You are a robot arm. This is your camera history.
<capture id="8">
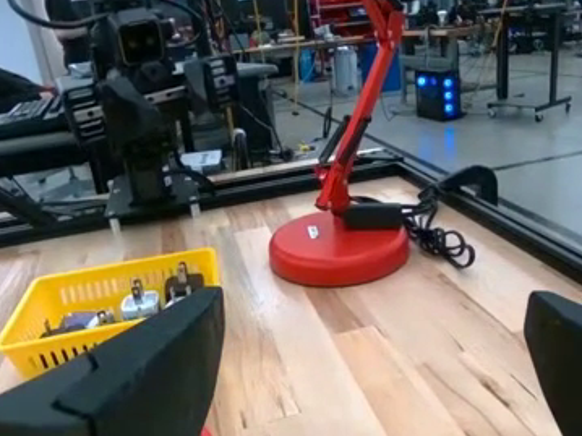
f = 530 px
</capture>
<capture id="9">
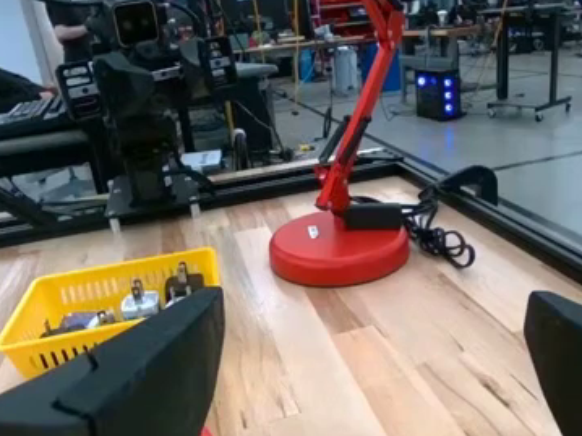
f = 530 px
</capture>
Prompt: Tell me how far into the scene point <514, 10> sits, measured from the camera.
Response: 442.5 cm

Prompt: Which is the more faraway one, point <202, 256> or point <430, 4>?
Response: point <430, 4>

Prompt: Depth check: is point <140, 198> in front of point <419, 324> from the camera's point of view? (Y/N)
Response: N

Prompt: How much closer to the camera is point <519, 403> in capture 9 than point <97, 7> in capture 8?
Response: 25.3 cm

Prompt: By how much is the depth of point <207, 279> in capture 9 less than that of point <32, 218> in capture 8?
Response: 25.2 cm

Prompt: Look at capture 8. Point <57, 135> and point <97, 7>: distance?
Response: 63.4 cm

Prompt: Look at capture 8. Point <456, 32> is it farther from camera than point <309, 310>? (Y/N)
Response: Y

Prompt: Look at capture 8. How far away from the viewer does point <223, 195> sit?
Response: 76.1 cm

